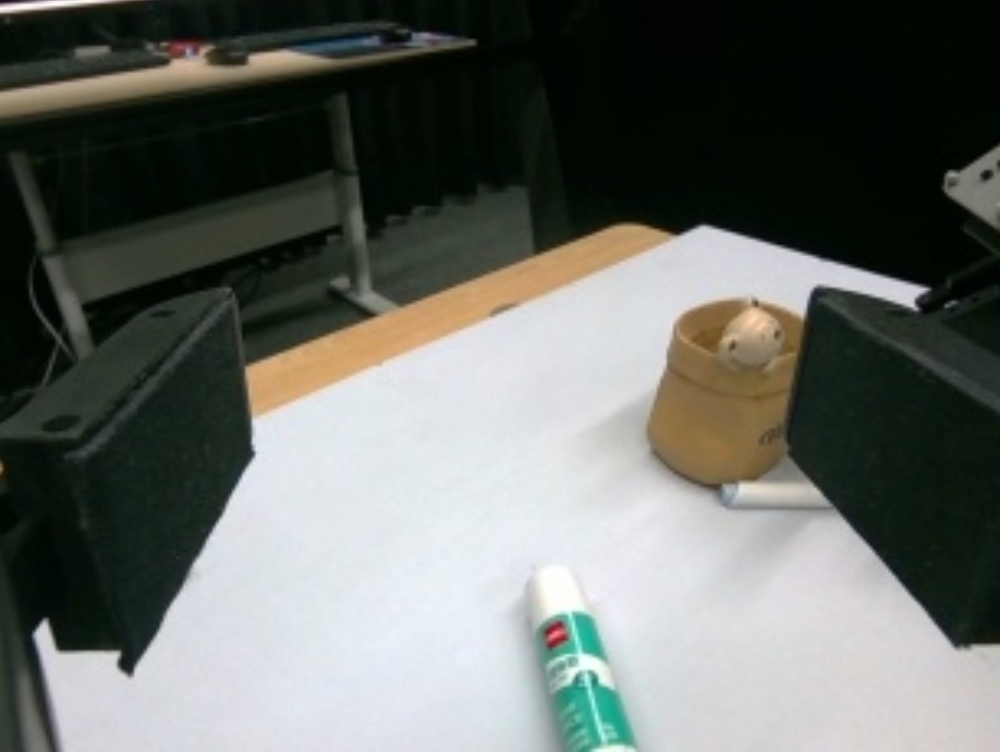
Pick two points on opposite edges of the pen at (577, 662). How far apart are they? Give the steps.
Real size ≈ 2.3 cm
Edge pixels: (548, 672), (603, 654)
Size in pixels = √((603 − 548)² + (672 − 654)²) = 58 px
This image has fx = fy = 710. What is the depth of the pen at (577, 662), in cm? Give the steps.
Distance = focal length × real size / size in pixels = 710 × 2.3 / 58 = 28.2 cm
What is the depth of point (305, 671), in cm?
29.9
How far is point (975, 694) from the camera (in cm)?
27.3
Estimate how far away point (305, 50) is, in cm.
147.4
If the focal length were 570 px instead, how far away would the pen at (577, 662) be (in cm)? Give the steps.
Distance = focal length × real size / size in pixels = 570 × 2.3 / 58 = 22.6 cm
